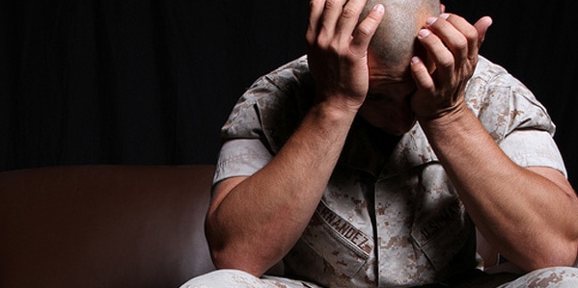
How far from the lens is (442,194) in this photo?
1.41 meters

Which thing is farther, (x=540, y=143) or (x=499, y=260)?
(x=499, y=260)

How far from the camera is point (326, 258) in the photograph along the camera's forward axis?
1.39 metres

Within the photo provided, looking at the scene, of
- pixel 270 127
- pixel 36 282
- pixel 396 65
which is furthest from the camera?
pixel 36 282

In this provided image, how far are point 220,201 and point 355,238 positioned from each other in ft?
0.82

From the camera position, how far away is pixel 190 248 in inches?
86.4

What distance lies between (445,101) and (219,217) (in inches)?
16.1

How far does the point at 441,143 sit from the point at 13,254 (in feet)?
4.69

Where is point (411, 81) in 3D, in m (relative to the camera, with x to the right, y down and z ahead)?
(0.19, -0.10, 1.24)

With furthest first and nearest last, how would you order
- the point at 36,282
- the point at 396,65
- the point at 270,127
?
the point at 36,282 > the point at 270,127 > the point at 396,65

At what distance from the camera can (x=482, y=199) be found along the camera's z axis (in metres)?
1.23

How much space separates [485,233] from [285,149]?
35 centimetres

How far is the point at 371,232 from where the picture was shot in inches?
54.8

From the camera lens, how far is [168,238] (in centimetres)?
221

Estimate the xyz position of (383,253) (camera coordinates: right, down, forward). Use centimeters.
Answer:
(16, 19, 137)

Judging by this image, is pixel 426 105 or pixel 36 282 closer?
pixel 426 105

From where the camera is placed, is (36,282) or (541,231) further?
(36,282)

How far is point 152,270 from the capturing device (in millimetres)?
2168

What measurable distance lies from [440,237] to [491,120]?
0.22 m

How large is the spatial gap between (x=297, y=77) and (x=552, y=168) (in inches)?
19.4

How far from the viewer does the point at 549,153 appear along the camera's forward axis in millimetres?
1337

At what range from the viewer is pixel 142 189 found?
2269 mm

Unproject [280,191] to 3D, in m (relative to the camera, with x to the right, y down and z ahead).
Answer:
(-0.01, 0.08, 1.25)
